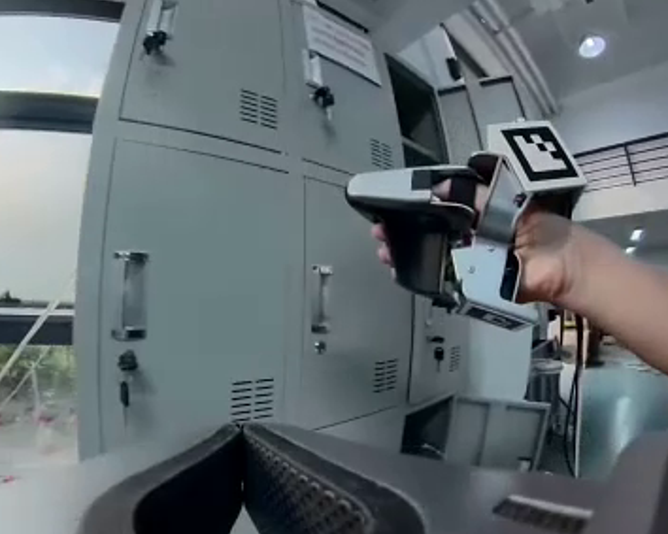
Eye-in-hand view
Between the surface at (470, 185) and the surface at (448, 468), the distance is 21.0 centimeters.
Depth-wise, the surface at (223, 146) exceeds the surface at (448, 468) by 29.9 centimeters.
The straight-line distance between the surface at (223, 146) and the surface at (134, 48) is 20.8 centimeters.
